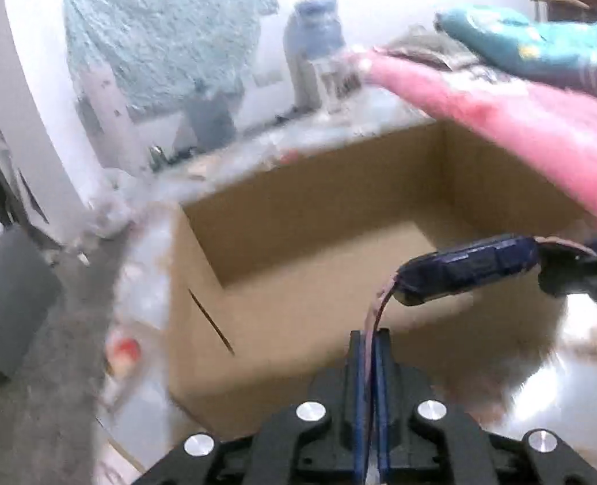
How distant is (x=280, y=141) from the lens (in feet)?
2.255

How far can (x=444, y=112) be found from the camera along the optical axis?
0.590 metres

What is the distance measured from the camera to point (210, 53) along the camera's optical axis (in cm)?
194.1

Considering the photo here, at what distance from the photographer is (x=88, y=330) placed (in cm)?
119.3

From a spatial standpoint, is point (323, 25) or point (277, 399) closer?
point (277, 399)

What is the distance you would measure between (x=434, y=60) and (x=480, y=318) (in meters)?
0.773

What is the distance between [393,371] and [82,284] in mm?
1733

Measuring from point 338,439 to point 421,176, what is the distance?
354 mm

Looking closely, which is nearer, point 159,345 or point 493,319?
point 493,319

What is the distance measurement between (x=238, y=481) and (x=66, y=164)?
2.035 metres

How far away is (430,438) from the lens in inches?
2.67

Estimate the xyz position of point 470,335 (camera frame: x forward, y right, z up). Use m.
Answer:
(0.212, 0.114, -0.063)

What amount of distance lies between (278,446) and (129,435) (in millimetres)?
318

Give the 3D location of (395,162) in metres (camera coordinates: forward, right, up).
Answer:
(0.361, 0.101, 0.086)

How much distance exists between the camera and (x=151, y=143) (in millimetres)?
2144

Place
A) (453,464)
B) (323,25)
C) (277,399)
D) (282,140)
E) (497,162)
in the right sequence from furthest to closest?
(323,25)
(282,140)
(497,162)
(277,399)
(453,464)

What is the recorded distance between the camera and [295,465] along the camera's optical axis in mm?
64

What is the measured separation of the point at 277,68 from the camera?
6.897 feet

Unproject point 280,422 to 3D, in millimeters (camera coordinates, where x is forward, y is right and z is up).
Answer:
(75, -6, -41)

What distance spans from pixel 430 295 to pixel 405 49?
945mm

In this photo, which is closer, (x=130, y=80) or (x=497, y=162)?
(x=497, y=162)

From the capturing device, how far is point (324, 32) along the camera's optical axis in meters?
1.847

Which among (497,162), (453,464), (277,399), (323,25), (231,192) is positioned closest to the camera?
(453,464)
